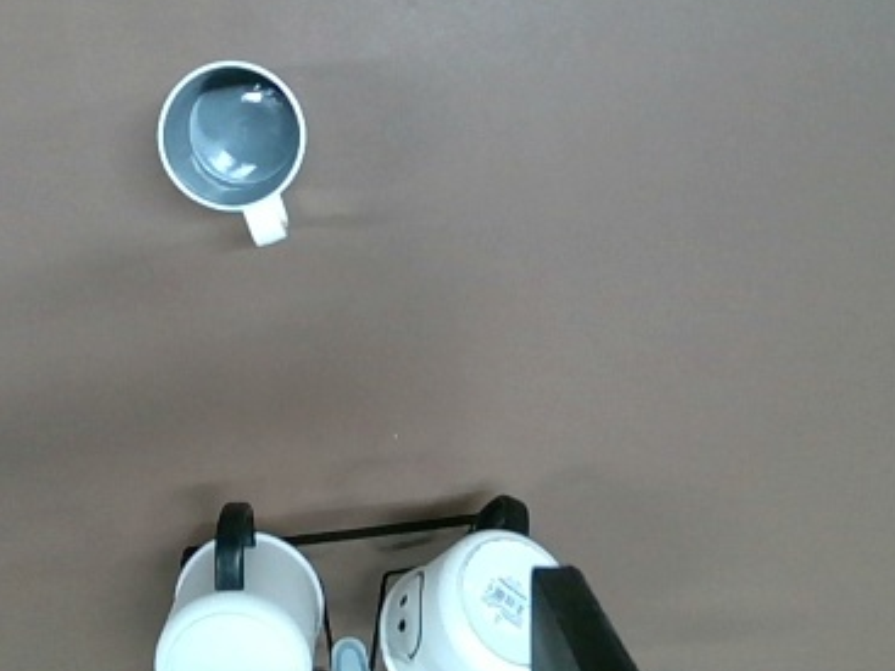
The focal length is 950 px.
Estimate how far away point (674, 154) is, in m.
0.612
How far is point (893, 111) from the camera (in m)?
0.605
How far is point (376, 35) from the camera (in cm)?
60.6
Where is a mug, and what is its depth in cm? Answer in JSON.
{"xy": [230, 123], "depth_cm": 59.7}
